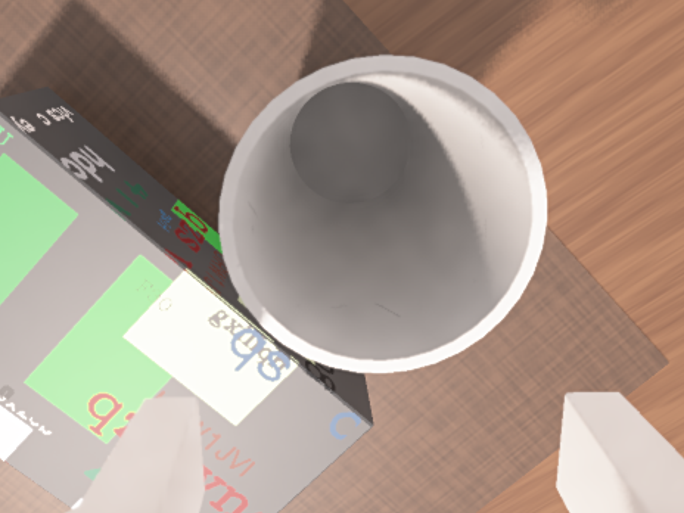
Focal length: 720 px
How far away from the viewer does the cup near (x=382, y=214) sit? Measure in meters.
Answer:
I'd estimate 0.25 m.
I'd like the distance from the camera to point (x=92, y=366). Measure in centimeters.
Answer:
Approximately 23 cm.
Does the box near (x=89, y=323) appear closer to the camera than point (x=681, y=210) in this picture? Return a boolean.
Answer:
true
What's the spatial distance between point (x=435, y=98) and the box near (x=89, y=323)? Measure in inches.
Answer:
~5 in
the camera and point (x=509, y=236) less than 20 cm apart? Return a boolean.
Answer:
true
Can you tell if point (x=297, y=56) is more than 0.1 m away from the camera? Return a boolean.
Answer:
true
